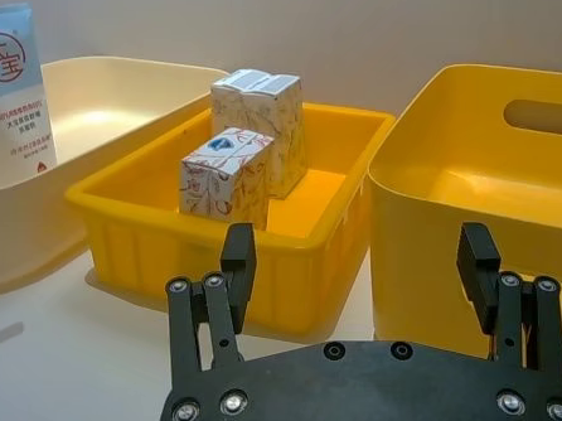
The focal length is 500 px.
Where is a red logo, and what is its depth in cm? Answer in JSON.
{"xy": [1, 51], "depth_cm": 37.7}
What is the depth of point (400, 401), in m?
0.110
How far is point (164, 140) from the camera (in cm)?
41.1
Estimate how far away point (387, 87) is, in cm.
52.7
